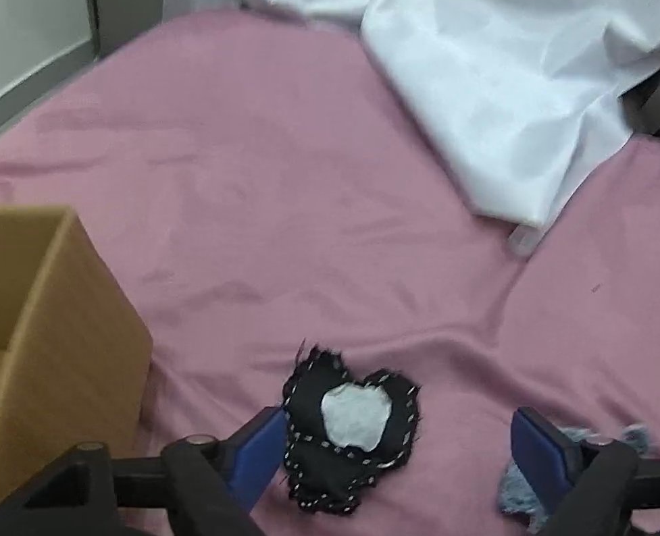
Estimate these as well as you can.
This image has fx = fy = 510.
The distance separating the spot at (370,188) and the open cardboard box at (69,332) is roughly 7.5 inches.
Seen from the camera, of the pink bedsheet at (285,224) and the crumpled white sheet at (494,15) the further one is the crumpled white sheet.
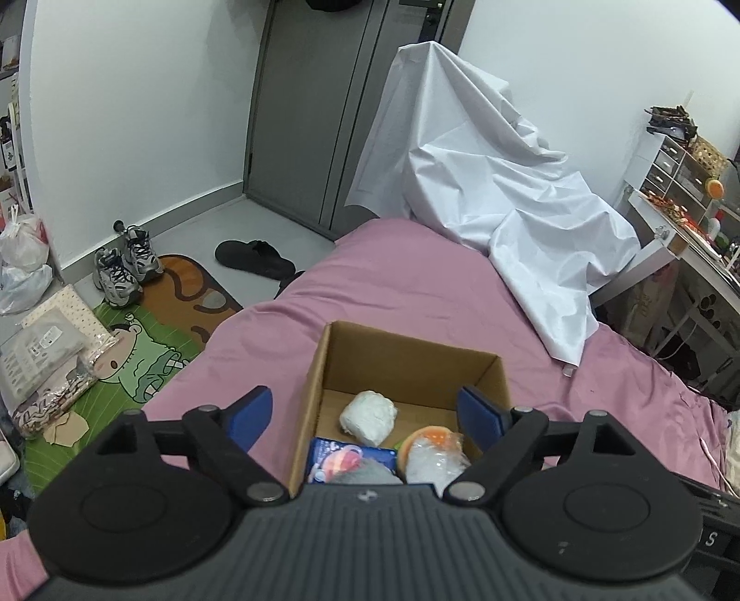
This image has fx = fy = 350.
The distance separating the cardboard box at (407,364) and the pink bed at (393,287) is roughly 7.2 inches.
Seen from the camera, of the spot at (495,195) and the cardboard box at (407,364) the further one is the spot at (495,195).
